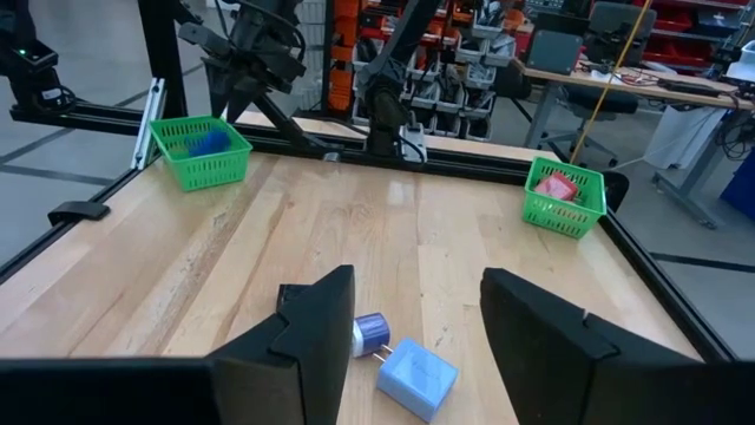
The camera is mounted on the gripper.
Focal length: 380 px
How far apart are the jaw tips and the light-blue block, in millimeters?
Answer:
roughly 234 millimetres
